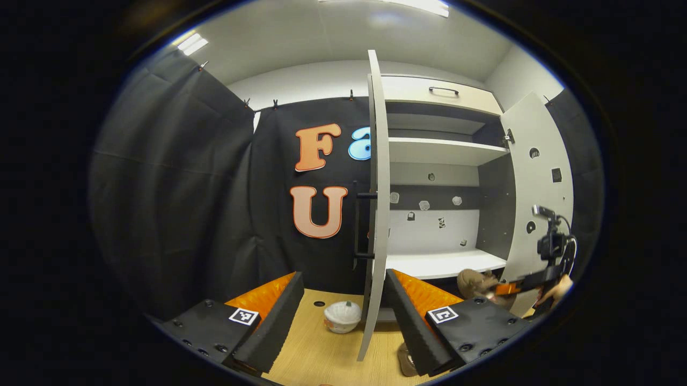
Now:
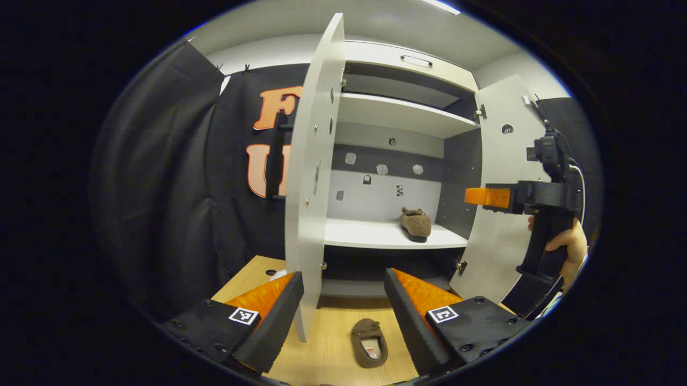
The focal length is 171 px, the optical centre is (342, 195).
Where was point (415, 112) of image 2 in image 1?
[451, 149]
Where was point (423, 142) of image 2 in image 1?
[459, 173]
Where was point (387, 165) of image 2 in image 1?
[429, 200]
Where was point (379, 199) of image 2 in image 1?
[423, 233]
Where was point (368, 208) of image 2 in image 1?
[414, 242]
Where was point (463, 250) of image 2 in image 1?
[503, 270]
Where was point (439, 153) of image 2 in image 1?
[475, 181]
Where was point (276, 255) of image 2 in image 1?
[324, 289]
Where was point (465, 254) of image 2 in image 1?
[504, 273]
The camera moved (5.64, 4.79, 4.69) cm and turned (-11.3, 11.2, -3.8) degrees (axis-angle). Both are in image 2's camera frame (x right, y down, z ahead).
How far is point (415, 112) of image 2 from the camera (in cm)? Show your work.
Match in image 1: (451, 149)
Lens distortion: too large to triangulate
Depth ≈ 45.7 cm
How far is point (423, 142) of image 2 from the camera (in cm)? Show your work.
Match in image 1: (459, 173)
Lens distortion: too large to triangulate
Depth ≈ 69.3 cm
